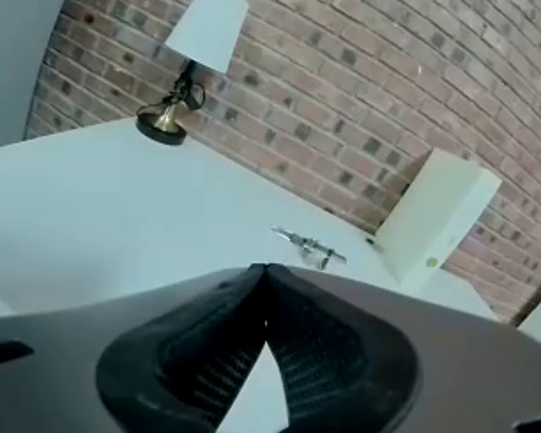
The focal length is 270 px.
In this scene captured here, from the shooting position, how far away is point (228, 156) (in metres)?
0.73

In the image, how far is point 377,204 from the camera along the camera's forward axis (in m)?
0.79

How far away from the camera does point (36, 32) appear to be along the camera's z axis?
1.543ft

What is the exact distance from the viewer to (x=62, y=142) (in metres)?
0.38

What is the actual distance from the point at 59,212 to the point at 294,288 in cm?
33.0

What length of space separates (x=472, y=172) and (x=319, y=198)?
0.41m

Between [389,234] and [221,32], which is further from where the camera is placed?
[389,234]

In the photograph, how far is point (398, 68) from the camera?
59.4cm

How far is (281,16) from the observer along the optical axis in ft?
1.79

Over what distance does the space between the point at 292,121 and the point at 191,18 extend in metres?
0.37

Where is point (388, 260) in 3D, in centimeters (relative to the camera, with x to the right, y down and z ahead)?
(30.5, 12.6, 69.6)

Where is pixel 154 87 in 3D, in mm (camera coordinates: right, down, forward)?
(-332, -347, 648)

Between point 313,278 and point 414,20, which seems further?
point 414,20

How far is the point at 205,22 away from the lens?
446mm

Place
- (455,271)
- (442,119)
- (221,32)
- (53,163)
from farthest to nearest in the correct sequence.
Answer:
(455,271), (442,119), (221,32), (53,163)

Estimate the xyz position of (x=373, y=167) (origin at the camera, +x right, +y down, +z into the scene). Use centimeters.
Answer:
(29.7, -13.1, 73.1)

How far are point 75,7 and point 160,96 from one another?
42.2 cm

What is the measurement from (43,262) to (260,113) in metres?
0.59

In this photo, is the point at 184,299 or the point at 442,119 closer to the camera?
the point at 184,299

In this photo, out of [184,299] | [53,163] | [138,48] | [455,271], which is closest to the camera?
[184,299]

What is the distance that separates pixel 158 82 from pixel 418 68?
2.407 ft

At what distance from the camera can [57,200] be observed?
0.978 feet

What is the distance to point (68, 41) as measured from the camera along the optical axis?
1.907ft
